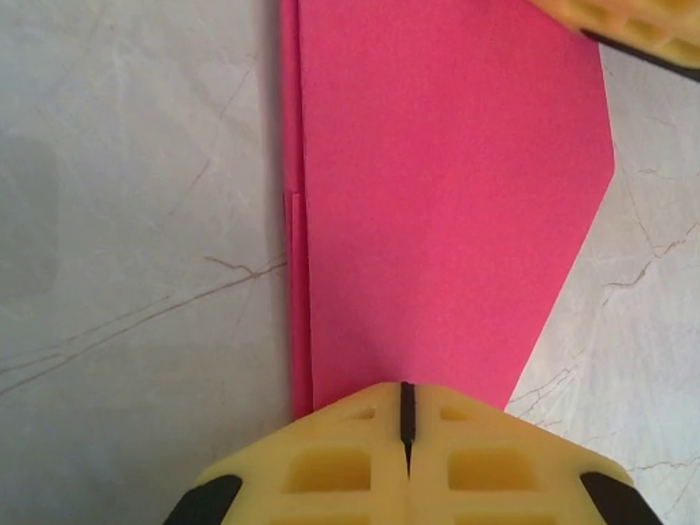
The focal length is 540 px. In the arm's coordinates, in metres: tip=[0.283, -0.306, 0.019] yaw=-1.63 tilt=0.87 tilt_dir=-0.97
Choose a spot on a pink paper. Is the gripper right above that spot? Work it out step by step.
Pink paper: at (458, 142)
Spot straight below the gripper: (387, 409)
Error right in the picture ≈ 0.017 m
Error up in the picture ≈ 0.050 m
Picture right, in the arm's axes = (cos(yaw), sin(yaw)) = (cos(-1.63), sin(-1.63)) = (-0.059, -0.998)
Picture up, in the arm's axes = (-sin(yaw), cos(yaw)) = (0.998, -0.059)
Move = error right * picture right + error up * picture up = 0.017 * (-0.059, -0.998) + 0.050 * (0.998, -0.059) = (0.049, -0.020) m
Goal = tip + move = (0.283, -0.306) + (0.049, -0.020) = (0.332, -0.326) m
Length of the move = sqrt(0.049^2 + (-0.020)^2) = 0.053 m
Lined up (within 0.02 m)? 0.053 >= 0.02, so no
